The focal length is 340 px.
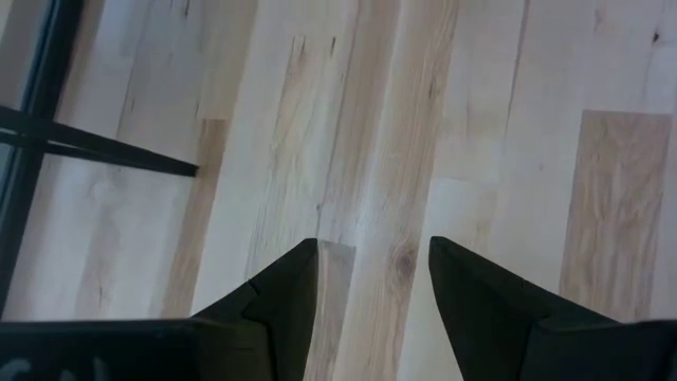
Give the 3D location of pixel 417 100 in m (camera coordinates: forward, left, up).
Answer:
(0.251, -0.055, 0.069)

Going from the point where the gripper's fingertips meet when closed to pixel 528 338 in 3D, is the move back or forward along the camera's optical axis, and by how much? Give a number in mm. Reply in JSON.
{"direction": "back", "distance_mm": 52}

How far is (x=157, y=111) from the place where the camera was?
324 millimetres

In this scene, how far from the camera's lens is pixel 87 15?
1.222 ft

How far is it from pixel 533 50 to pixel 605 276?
15.3 cm

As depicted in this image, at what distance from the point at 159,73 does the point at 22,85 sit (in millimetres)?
159

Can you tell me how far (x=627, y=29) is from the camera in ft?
0.710

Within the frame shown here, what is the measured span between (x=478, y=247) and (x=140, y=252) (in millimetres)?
286

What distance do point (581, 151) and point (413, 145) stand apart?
10.6 centimetres

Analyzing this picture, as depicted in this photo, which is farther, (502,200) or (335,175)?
(335,175)

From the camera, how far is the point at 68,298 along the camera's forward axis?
326mm

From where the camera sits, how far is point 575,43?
0.224m

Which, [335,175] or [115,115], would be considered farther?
[115,115]

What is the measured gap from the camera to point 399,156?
24.9cm

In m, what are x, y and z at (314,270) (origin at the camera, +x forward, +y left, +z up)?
(0.092, 0.007, -0.020)

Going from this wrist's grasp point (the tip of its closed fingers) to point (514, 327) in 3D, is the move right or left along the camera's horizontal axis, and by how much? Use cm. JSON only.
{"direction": "right", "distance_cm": 2.1}

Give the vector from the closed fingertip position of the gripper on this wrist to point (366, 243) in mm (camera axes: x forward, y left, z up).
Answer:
(138, -8, -17)

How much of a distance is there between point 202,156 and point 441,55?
8.40 inches

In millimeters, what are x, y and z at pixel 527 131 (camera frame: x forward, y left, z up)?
(226, -123, 41)

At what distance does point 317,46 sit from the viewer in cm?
28.2

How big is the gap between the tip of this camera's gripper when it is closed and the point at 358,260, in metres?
0.142

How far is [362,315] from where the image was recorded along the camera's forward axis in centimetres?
24.2

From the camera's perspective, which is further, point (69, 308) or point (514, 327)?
point (69, 308)

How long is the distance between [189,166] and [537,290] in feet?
0.936

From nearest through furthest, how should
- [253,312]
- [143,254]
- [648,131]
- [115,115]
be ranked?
[253,312]
[648,131]
[143,254]
[115,115]

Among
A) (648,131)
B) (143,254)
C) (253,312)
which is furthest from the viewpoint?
(143,254)

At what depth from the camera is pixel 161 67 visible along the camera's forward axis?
0.330m
